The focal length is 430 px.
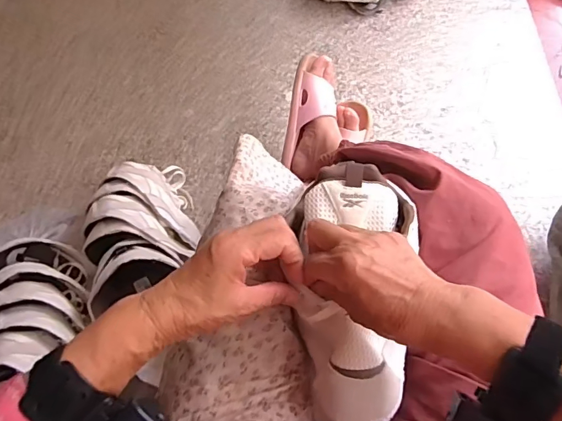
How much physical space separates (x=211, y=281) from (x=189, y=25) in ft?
3.405

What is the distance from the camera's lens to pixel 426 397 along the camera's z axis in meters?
0.383

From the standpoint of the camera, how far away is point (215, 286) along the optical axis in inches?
13.35

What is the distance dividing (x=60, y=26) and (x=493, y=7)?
1.218 m

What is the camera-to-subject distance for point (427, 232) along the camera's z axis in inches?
16.40

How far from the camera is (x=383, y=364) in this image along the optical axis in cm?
35.8

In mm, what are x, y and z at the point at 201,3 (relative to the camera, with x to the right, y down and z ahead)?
(-225, -594, 1221)

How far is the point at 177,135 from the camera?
1043mm

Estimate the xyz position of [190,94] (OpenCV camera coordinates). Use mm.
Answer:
(-225, -294, 1096)

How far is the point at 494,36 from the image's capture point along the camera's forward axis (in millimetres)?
1077

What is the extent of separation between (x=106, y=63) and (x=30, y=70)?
19.4 centimetres

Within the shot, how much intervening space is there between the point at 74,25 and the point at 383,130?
0.924m

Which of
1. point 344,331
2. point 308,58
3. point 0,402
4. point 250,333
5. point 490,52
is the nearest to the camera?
point 0,402

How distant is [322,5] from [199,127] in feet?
1.688

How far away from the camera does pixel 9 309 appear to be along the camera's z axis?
0.758 m

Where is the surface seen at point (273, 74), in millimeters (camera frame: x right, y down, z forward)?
(-17, -348, 1089)

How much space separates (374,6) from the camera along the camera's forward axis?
1141mm

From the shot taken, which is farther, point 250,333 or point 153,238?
point 153,238

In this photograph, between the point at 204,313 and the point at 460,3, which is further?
the point at 460,3

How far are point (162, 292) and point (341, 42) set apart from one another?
957 millimetres

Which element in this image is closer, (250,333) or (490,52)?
(250,333)

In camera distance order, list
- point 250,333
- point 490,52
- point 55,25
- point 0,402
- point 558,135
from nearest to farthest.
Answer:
point 0,402, point 250,333, point 558,135, point 490,52, point 55,25

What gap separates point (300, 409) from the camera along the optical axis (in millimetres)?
398
